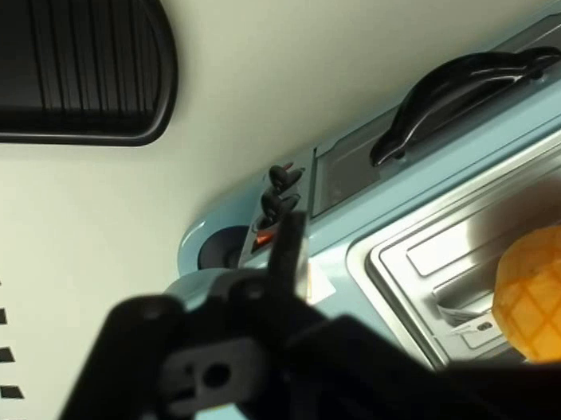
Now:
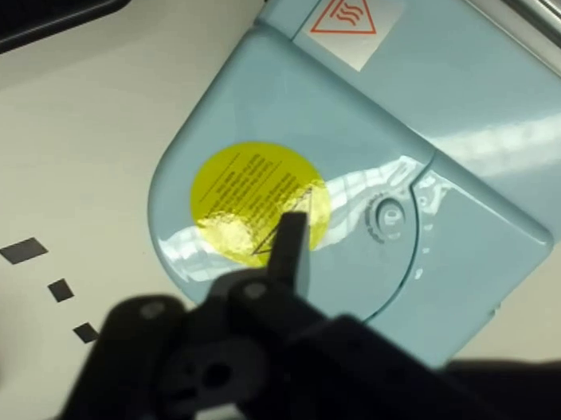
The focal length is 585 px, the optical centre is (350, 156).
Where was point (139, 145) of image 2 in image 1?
[111, 233]
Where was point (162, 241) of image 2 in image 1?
hidden
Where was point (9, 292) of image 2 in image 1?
out of view
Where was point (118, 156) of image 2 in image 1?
[91, 235]
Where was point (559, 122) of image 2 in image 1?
hidden
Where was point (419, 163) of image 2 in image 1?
hidden
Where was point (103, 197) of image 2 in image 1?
[65, 260]
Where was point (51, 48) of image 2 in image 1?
[72, 145]
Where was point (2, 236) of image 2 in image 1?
out of view
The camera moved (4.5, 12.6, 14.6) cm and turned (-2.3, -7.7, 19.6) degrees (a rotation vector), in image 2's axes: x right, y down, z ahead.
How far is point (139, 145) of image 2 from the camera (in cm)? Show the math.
Match in image 1: (111, 233)
Lens distortion: small
With the camera's turn undone = (111, 233) rotated by (2.3, 7.7, -19.6) degrees = (232, 266)
Disparity in y = 266 - 145 = 121 px
Pixels from centre = 266 - 156 = 110 px
Depth = (focal length × move down - pixels from centre × move ahead) / disparity = (585 × 12.6 - 110 × 14.6) / 121 = (7371 - 1606) / 121 = 5765 / 121 = 47.6 cm
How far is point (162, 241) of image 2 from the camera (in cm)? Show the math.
Match in image 1: hidden, so can't triangulate
Depth by eye ≈ 27.5 cm
